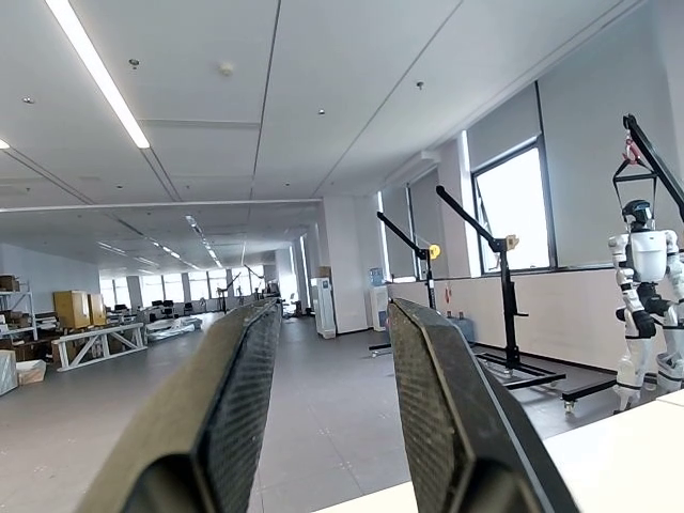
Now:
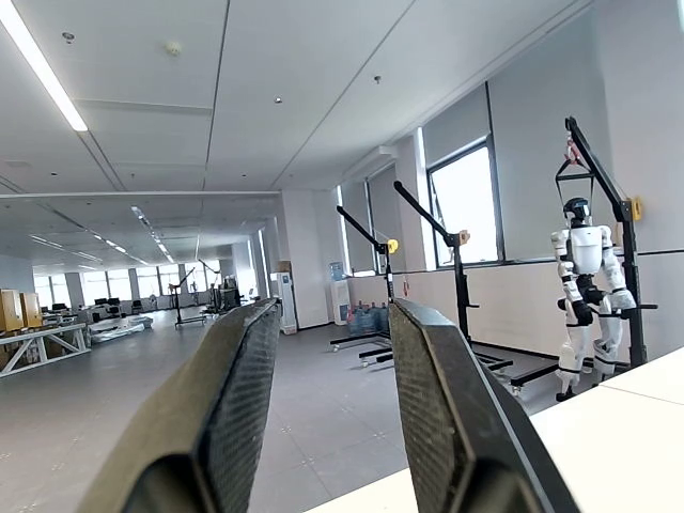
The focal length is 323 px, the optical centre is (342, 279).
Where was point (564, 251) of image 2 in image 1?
[624, 257]
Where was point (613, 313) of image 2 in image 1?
[680, 325]
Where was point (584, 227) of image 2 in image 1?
[645, 231]
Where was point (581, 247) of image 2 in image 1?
[643, 253]
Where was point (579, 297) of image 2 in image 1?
[641, 307]
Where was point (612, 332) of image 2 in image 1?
[679, 346]
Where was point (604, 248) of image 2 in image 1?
[669, 254]
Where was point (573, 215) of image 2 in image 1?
[633, 218]
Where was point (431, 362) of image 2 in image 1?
on the gripper
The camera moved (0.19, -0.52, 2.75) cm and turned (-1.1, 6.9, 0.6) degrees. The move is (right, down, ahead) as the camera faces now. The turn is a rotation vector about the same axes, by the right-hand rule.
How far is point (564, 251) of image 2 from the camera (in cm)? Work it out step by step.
In image 1: (624, 257)
Lens distortion: small
Without the rotation = (624, 257) rotated by (1.1, -6.9, -0.6) degrees = (562, 250)
Parallax in x = 562 − 564 = -2 px, too small to triangulate
Estimated depth ≈ 185.7 cm
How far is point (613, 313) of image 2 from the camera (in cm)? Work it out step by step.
In image 1: (680, 325)
Lens distortion: small
Without the rotation = (680, 325) rotated by (1.1, -6.9, -0.6) degrees = (607, 311)
Parallax in x = 607 − 613 = -6 px, too small to triangulate
Estimated depth ≈ 181.0 cm
